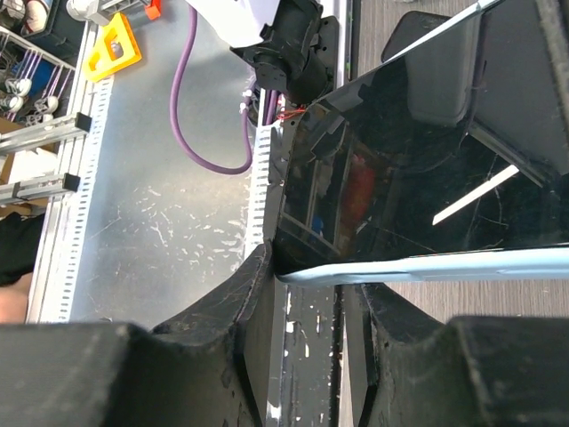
the phone at 438,169 L/R - Right
